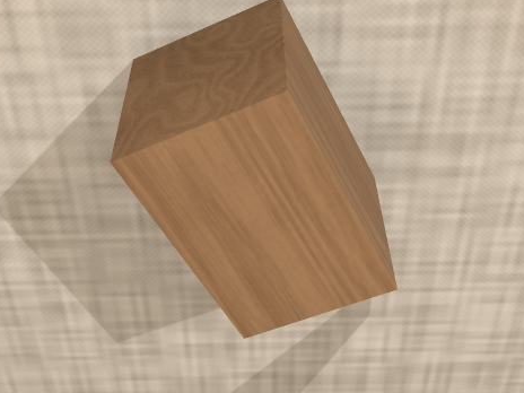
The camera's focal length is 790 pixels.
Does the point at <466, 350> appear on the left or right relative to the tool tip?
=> Right.
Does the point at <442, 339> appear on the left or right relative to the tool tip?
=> Right.
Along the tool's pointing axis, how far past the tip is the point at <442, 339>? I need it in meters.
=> About 0.031 metres.
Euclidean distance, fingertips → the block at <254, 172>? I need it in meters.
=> About 0.022 metres.
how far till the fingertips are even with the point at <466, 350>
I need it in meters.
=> About 0.031 metres.
